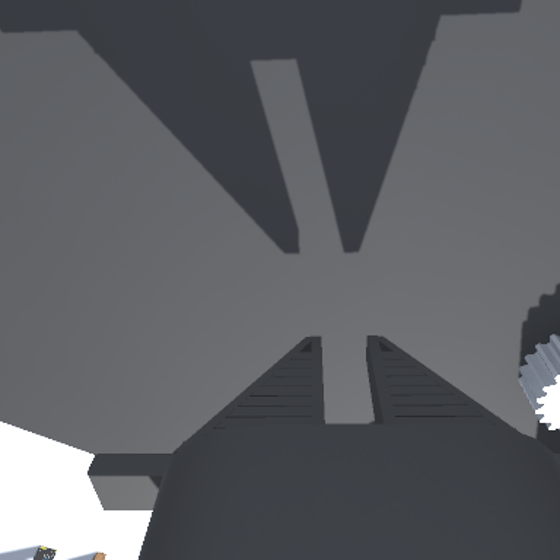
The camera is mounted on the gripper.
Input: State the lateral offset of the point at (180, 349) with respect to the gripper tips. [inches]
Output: Best guess: 2.5 in left.
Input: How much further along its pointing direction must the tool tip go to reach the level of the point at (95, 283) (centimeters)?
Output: The point at (95, 283): 2.0 cm.
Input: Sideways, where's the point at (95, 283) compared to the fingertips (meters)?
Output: Around 0.089 m left.
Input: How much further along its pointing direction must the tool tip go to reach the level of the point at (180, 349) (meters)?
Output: 0.020 m ahead.
